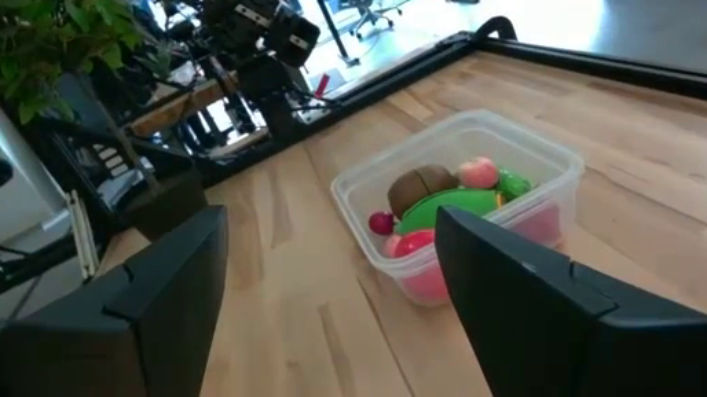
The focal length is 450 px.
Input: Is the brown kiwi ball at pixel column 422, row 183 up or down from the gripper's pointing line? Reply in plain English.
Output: In gripper coordinates, the vertical direction toward the brown kiwi ball at pixel column 422, row 183 is down.
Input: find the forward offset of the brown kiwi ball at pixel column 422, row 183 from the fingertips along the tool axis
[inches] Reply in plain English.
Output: Along the gripper's pointing direction, the brown kiwi ball at pixel column 422, row 183 lies ahead of the fingertips by 11.2 inches.
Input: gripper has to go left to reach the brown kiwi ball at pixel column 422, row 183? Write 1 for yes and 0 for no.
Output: 0
